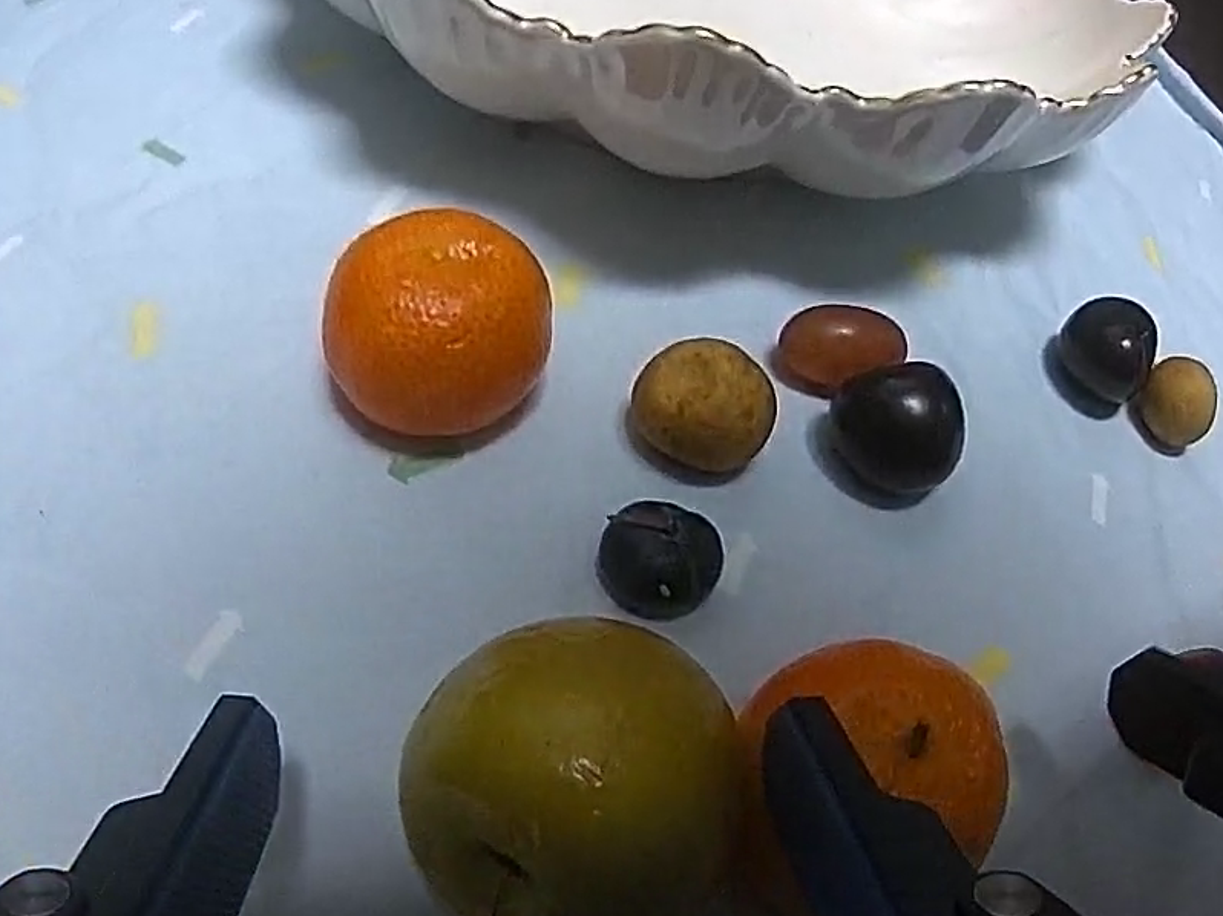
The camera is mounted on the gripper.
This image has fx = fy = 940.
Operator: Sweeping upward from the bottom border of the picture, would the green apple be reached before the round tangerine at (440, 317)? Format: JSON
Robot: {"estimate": "yes"}
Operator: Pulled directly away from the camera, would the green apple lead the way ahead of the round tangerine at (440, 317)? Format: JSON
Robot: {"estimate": "no"}
